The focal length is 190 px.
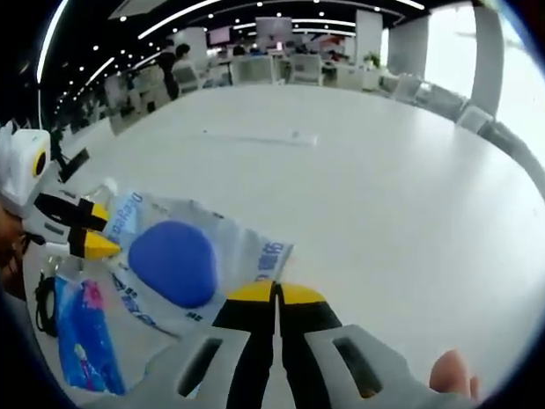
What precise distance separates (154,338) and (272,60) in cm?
223.3

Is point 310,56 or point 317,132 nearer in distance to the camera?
point 317,132

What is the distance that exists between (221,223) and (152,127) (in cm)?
53.5

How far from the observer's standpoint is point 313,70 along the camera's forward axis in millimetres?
2201

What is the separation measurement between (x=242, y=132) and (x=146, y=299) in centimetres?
33.3

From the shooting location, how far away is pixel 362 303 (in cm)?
12.5

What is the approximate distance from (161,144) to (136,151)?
8.3 cm

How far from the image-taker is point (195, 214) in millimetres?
183

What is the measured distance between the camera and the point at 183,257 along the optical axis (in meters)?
0.150

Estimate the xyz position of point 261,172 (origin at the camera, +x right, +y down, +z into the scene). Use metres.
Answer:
(-0.016, -0.044, 0.255)

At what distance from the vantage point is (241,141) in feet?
1.081

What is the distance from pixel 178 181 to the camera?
0.840ft

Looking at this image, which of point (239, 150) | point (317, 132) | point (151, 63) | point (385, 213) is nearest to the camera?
point (385, 213)

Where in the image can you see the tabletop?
(386, 195)

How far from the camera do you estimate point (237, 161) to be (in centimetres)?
27.9

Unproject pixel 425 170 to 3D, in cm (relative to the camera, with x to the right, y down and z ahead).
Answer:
(27.0, -5.9, 24.4)

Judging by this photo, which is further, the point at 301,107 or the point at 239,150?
the point at 301,107

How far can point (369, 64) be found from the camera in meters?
1.962
